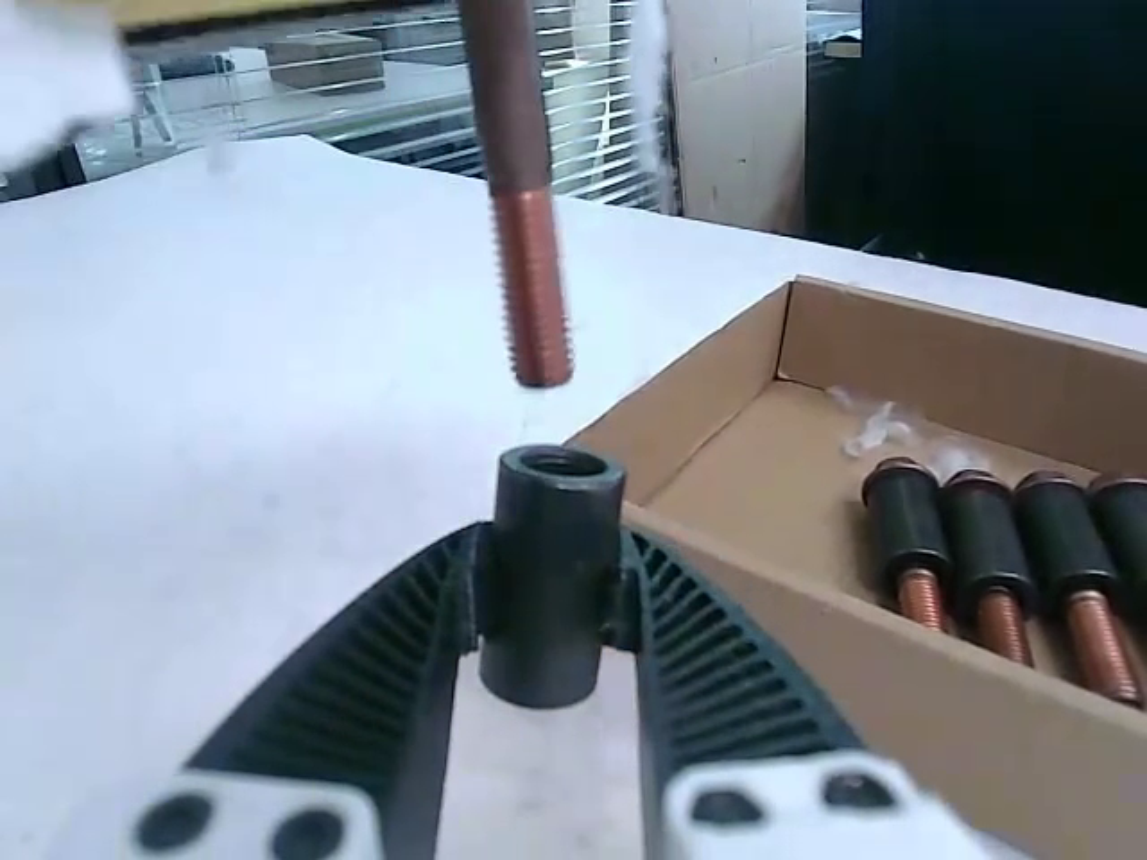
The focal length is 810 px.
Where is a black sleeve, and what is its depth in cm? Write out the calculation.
Location: (554, 565)
Edge pixels: (533, 706), (565, 446)
Size in pixels = sqrt((565 - 533)^2 + (706 - 446)^2) = 262 px
Physical size ≈ 4.0 cm
Depth = focal length * physical size / size in pixels = 810 * 4.0 / 262 = 12.4 cm
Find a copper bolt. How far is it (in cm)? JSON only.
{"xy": [520, 215], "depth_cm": 10.4}
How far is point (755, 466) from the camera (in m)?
0.263
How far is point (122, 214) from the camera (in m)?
0.525
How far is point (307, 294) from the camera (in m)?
0.406
